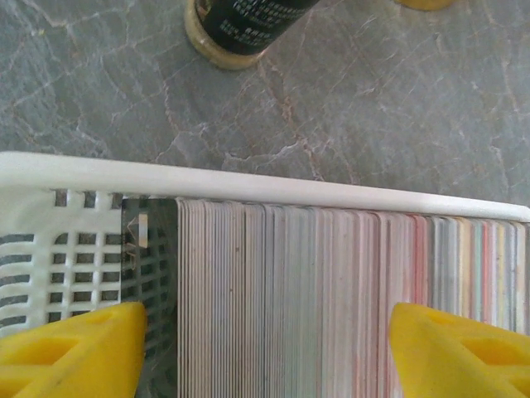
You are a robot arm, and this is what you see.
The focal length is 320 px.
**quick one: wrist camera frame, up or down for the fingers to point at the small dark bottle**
Up.

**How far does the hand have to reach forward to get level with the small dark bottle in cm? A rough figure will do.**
~7 cm.

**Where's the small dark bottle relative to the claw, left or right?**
Left.

